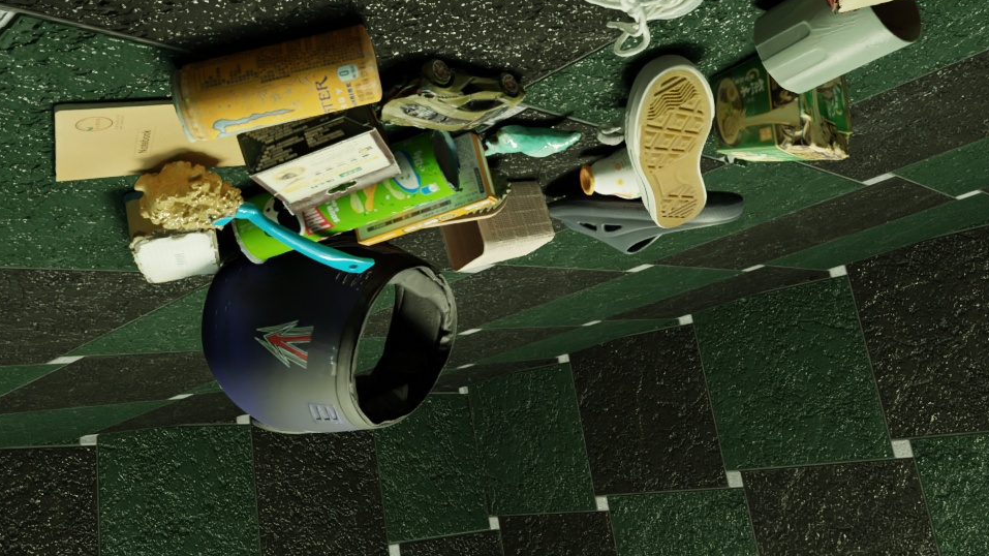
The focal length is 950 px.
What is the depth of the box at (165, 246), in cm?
99.4
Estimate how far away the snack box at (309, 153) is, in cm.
83.9
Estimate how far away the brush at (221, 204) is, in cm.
90.7
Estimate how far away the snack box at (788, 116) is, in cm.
95.4
